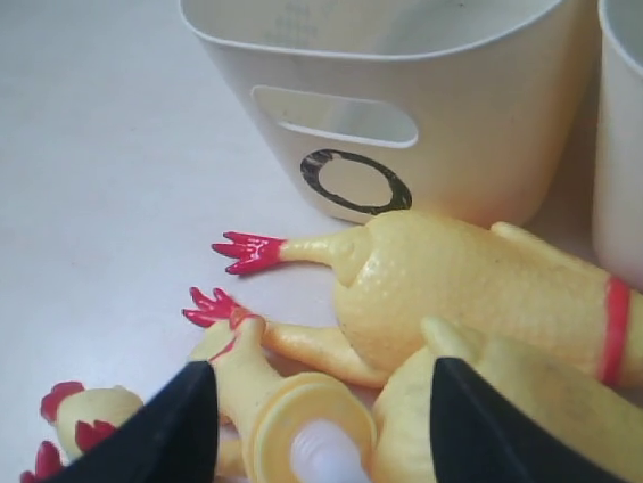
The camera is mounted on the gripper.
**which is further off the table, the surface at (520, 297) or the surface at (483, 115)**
The surface at (483, 115)

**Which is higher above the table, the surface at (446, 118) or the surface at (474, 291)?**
The surface at (446, 118)

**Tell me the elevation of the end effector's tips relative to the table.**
0.157 m

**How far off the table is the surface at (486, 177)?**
0.065 m

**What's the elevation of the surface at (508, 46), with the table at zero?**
0.137 m

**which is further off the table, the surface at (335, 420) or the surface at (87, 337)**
The surface at (335, 420)

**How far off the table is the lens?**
0.270 m

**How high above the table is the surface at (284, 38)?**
0.074 m

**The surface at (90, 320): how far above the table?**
0.000 m

